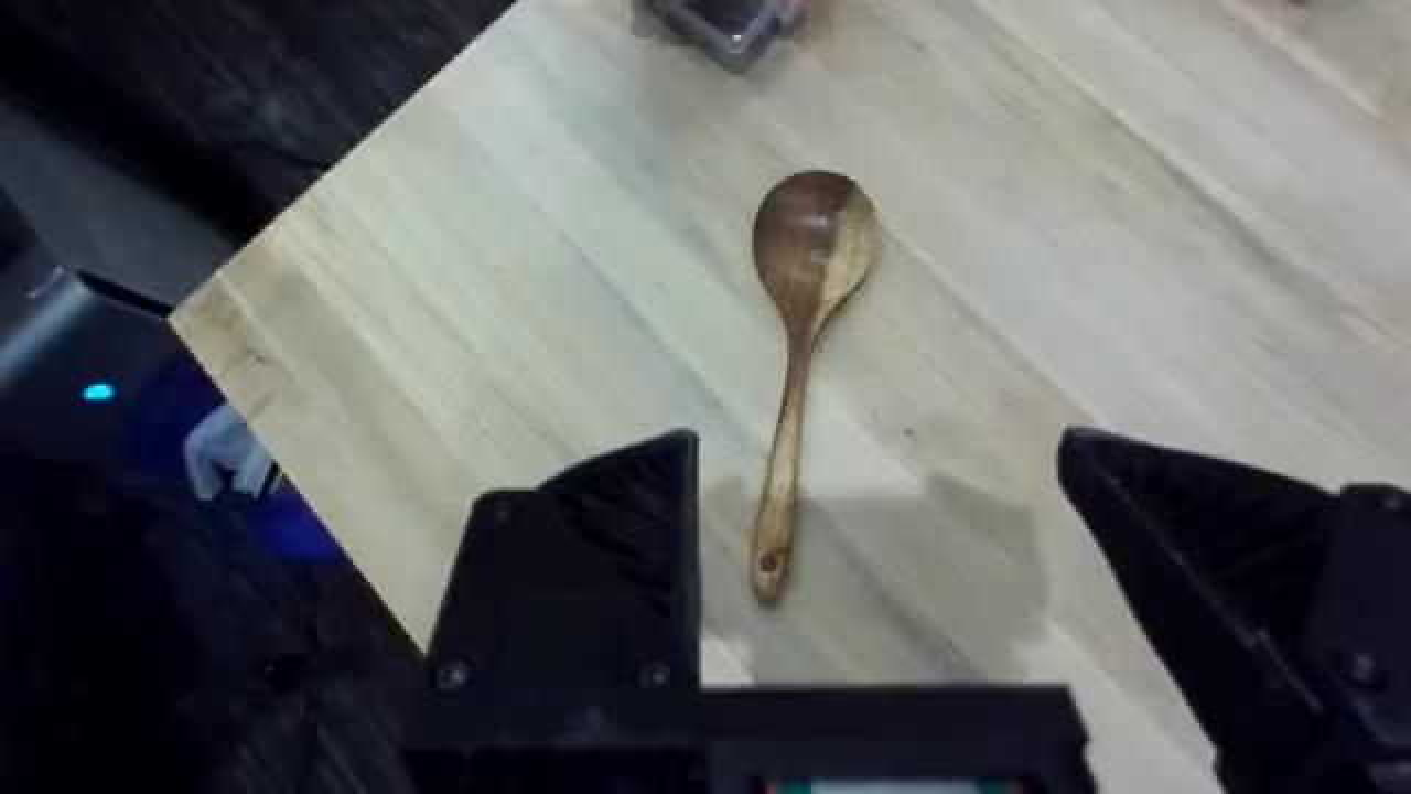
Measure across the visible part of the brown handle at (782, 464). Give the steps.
Physical size: about 13.7 cm
Edge pixels: (763, 601), (799, 352)
Apparent size = sqrt((799 - 763)^2 + (601 - 352)^2) = 252 px
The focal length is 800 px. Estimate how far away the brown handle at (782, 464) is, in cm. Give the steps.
Distance = focal length * physical size / apparent size = 800 * 13.7 / 252 = 43.5 cm
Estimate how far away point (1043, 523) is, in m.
0.426
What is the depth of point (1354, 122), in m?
0.448
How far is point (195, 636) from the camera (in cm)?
143.0
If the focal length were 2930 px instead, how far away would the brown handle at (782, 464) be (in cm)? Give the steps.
Distance = focal length * physical size / apparent size = 2930 * 13.7 / 252 = 159.3 cm
